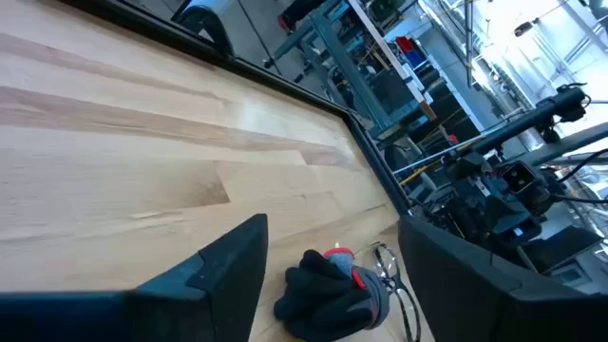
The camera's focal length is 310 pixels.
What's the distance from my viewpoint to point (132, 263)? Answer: I'd say 173 millimetres.
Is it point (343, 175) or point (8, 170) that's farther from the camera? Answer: Point (343, 175) is the more distant one.
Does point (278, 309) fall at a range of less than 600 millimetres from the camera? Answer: yes
